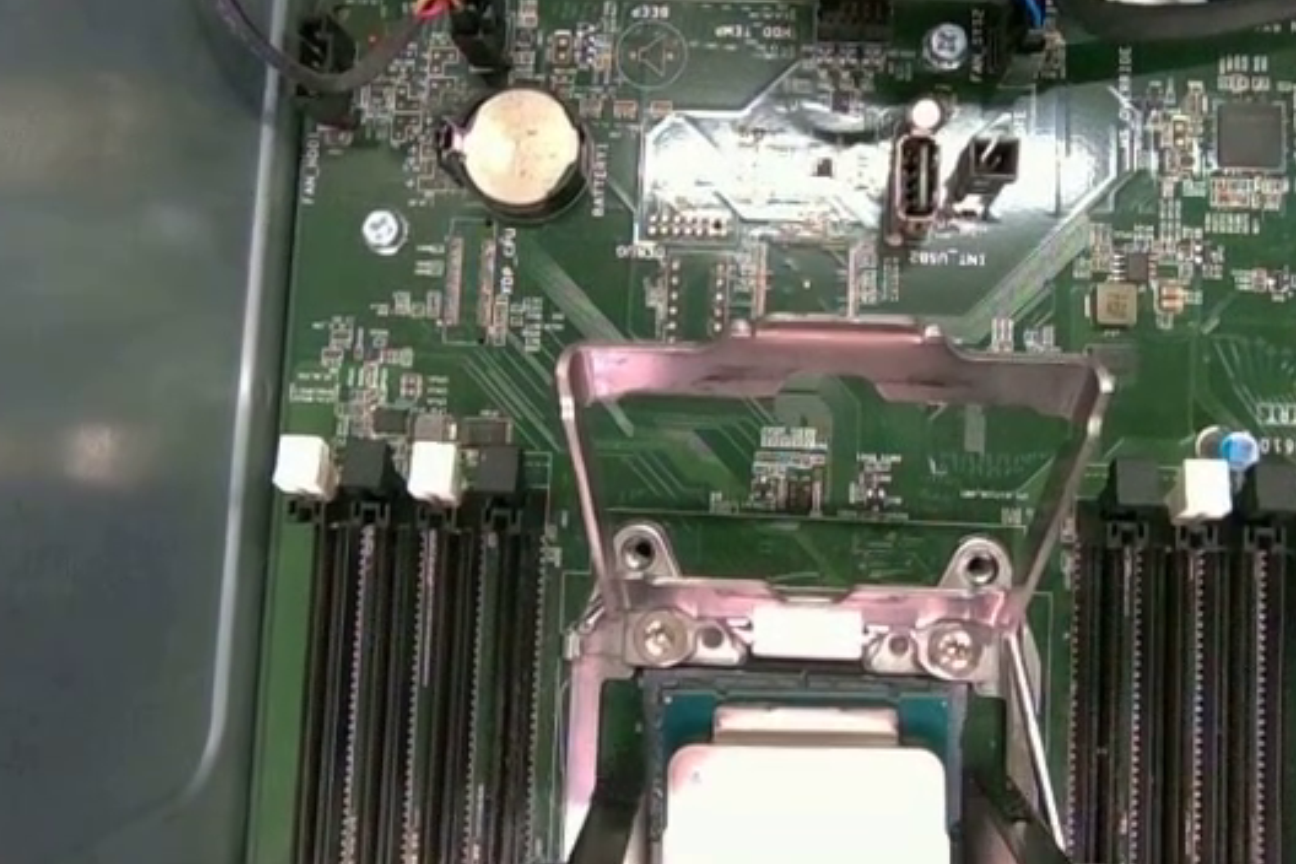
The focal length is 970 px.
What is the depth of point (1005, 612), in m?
0.155
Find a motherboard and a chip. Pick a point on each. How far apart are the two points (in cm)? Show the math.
Motherboard: pixel (1277, 222), depth ≈ 16.2 cm
Chip: pixel (1250, 126), depth ≈ 16.3 cm
Gap in the image plane ≈ 1.7 cm
Depth gap = 16.3 - 16.2 = 0.1 cm
Distance = √(gap in the image plane² + depth gap²) = √(1.7² + 0.1²) = 1.7 cm
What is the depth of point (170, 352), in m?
0.138
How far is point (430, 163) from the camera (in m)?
0.167
